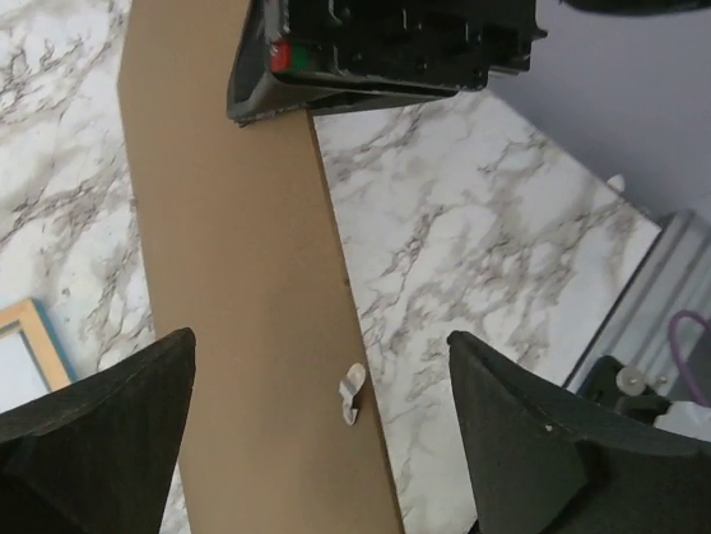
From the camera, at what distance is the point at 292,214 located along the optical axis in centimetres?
17.6

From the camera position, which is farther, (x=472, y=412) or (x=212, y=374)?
(x=212, y=374)

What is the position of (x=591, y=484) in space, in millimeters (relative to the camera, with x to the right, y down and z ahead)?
(31, 28, 64)

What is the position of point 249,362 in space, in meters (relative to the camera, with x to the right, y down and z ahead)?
(-0.049, 0.044, 0.226)

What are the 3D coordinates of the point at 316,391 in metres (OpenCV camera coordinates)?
(-0.014, 0.043, 0.173)

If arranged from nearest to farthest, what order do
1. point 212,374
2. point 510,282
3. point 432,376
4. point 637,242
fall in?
point 212,374 < point 432,376 < point 510,282 < point 637,242

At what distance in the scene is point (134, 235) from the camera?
46.3 cm

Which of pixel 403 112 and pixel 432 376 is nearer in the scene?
pixel 432 376

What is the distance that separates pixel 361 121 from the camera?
1.757ft

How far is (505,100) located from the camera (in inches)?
23.87

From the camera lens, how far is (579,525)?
6.8cm

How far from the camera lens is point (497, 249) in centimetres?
52.4

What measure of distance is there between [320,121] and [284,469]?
0.401 metres

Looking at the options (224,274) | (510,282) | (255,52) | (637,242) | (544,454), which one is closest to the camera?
(544,454)

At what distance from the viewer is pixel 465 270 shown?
512mm

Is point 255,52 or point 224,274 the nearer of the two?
point 255,52

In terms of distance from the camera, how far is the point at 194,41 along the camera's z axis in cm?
24.8

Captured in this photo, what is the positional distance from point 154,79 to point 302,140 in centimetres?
21.3

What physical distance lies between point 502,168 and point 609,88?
0.129 metres

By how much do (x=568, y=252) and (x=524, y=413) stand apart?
0.494 m

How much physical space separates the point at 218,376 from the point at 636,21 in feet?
1.536

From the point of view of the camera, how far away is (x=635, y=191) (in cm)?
57.8

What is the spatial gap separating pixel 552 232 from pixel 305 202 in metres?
0.438
